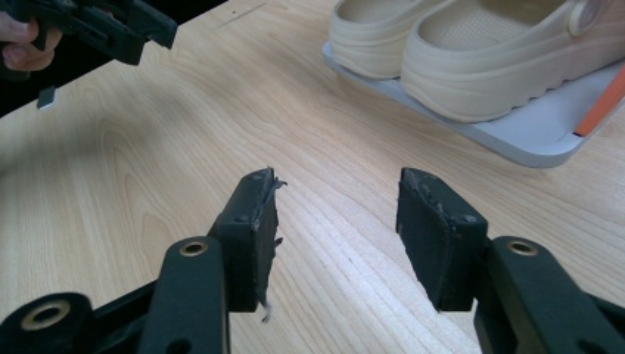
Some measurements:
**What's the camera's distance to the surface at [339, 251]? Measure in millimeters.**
201 mm

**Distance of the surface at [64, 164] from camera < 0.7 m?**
yes

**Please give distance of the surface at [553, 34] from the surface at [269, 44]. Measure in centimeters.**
29 cm

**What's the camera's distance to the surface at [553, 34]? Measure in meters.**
0.19 m

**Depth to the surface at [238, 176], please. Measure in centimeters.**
26 cm

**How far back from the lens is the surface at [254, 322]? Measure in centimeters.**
18 cm

